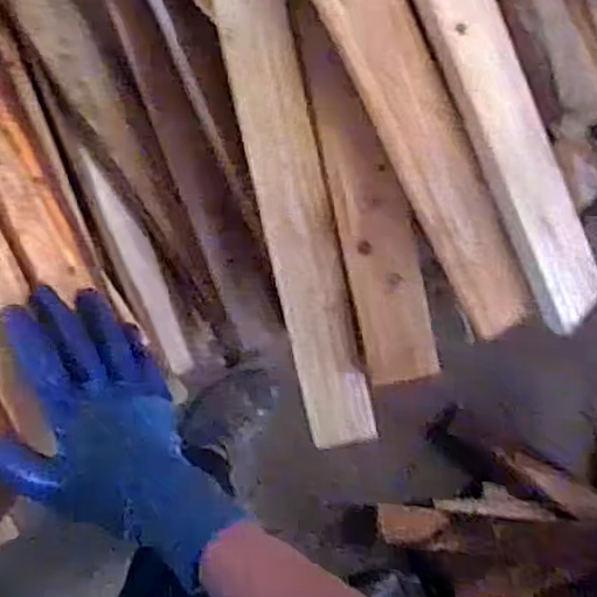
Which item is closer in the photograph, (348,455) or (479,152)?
(479,152)

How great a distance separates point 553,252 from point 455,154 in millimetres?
106

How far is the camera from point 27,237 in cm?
48.3

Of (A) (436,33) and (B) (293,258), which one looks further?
(B) (293,258)

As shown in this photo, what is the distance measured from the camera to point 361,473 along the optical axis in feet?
3.38

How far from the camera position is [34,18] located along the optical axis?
0.50 meters

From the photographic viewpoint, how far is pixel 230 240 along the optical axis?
0.57 m

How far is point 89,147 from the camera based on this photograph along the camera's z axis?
544mm

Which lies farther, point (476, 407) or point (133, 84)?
point (476, 407)

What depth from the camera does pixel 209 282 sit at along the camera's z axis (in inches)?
23.16

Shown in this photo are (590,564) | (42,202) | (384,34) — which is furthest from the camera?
(590,564)

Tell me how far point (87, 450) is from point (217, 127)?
255 millimetres

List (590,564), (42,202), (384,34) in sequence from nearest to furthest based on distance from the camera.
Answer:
(384,34) → (42,202) → (590,564)

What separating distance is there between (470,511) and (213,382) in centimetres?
39.4

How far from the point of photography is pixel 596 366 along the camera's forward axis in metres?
1.08

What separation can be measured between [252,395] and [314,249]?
0.48 m

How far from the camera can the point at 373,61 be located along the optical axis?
456mm

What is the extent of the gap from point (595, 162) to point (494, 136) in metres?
0.13

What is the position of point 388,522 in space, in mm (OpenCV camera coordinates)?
(116, 303, 1023)

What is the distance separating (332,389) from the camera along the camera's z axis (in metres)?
0.57

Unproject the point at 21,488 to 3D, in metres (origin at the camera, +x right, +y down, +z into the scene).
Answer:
(-0.177, 0.119, 0.436)

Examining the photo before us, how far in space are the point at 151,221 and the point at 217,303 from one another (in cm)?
9.0

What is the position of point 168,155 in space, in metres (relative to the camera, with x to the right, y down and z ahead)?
(-0.106, -0.116, 0.545)
